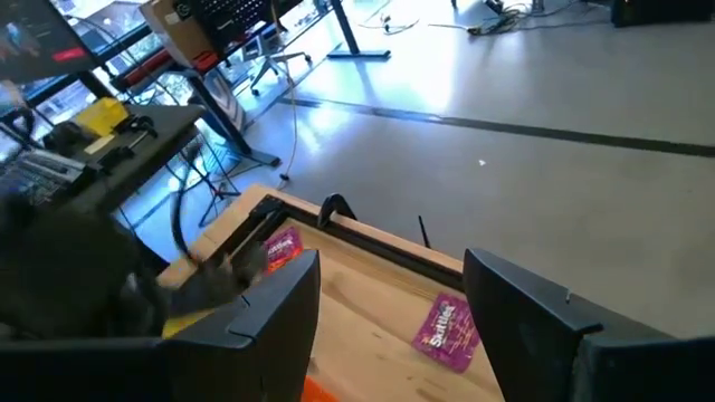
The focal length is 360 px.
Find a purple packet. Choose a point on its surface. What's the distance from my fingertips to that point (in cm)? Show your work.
Where the fingertips would meet: at (401, 265), depth ≈ 10.9 cm
Purple packet: at (448, 335), depth ≈ 45.8 cm
Ahead = object depth − fingertip depth = 45.8 − 10.9 = 34.9 cm
Right of the fingertips ≈ 9.3 cm
Down from the fingertips ≈ 14.9 cm
Total distance = √(ahead² + right² + down²) = √(34.9² + 9.3² + 14.9²) = 39.1 cm
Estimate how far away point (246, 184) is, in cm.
254.0
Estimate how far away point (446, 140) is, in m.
2.119
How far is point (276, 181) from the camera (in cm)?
244.4
